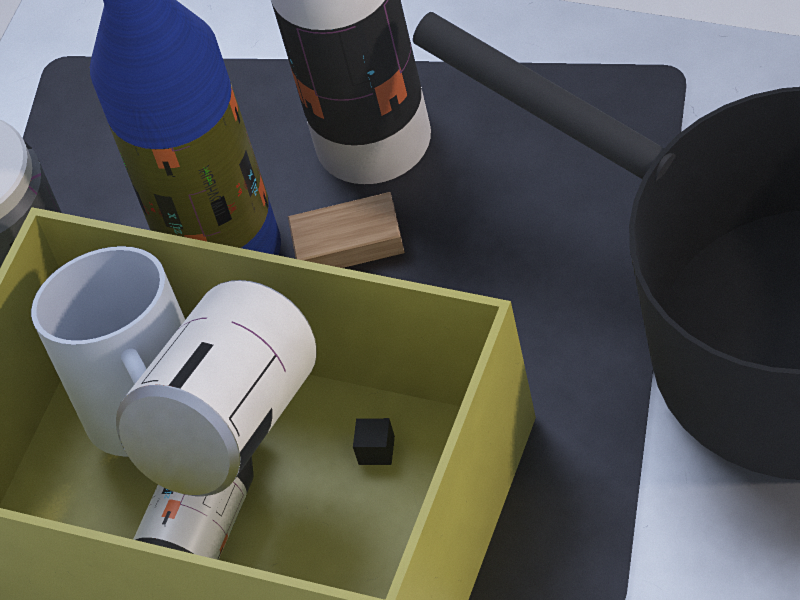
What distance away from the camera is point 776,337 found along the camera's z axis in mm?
1546

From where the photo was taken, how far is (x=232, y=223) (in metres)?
1.583

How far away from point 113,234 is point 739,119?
0.371 m

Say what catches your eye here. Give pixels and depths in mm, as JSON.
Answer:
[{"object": "cube", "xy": [373, 441], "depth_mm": 1526}, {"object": "can", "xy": [216, 388], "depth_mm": 1389}]

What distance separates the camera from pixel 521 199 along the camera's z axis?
164.1 cm

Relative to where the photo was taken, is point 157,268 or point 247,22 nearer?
point 157,268

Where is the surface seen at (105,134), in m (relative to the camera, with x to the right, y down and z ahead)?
(-0.195, -0.110, 1.727)

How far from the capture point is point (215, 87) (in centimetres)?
150.3

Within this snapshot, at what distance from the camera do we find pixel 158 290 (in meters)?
1.480

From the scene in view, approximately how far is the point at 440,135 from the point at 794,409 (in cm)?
35.7

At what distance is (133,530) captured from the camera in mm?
1541

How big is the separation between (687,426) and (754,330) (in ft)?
0.258

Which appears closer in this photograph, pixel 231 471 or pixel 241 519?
pixel 231 471

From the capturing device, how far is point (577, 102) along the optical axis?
1.517m

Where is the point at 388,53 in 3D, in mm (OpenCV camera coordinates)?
(-7, -150, 1583)

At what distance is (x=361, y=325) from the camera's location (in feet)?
4.973

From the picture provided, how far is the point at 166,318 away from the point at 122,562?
15.0 cm

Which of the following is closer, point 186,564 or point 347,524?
point 186,564
